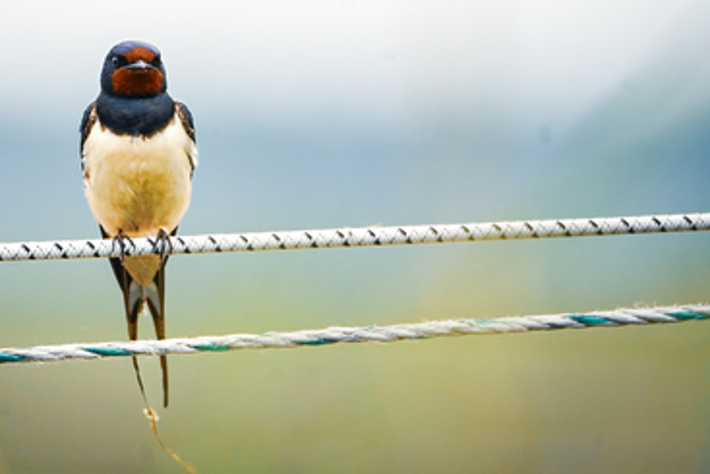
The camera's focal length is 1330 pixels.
- Does the barn swallow at pixel (138, 173) measure less than 4 centimetres from side to side?
- nope
- Tell me the actual length of the barn swallow at pixel (138, 173). Give it in cm. Round it. Write numbers in words.
- sixteen centimetres
